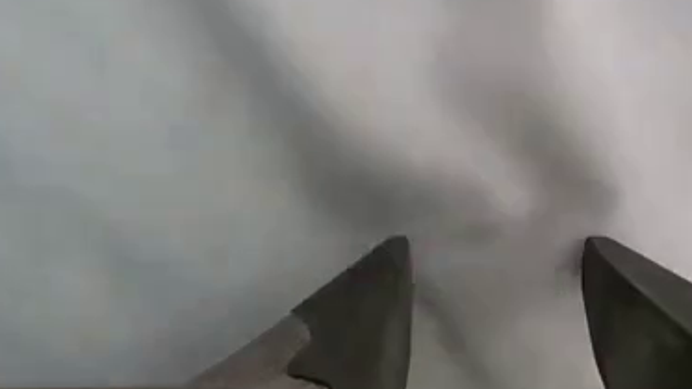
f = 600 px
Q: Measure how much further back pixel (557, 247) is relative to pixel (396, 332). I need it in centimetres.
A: Depth difference is 3.0 cm.
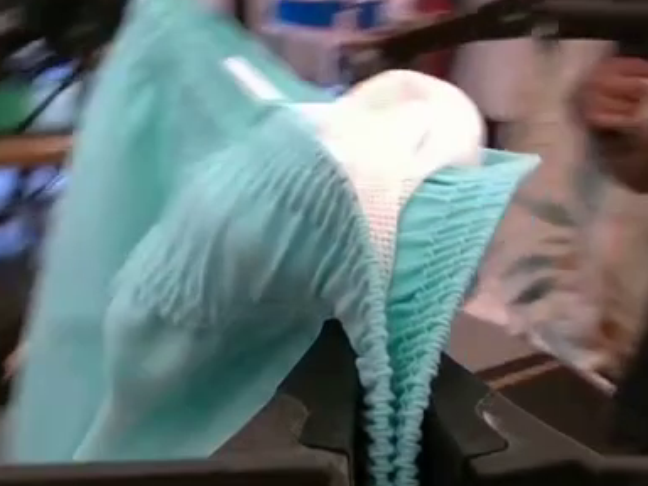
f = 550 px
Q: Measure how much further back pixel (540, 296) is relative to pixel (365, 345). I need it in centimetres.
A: Depth difference is 231.0 cm.
